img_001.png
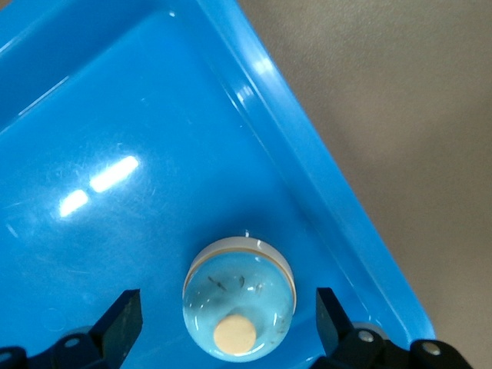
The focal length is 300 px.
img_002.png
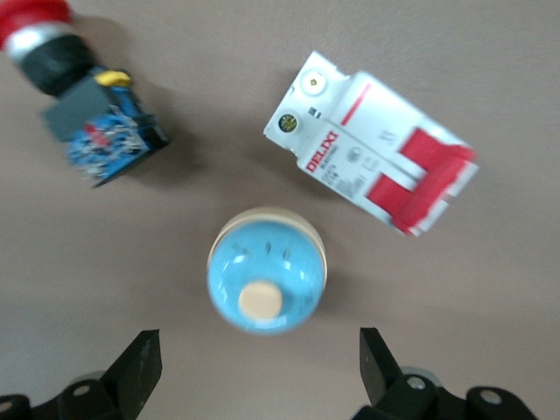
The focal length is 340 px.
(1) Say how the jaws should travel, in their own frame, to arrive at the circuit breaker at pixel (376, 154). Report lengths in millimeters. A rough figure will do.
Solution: right by 40 mm, up by 84 mm, back by 47 mm
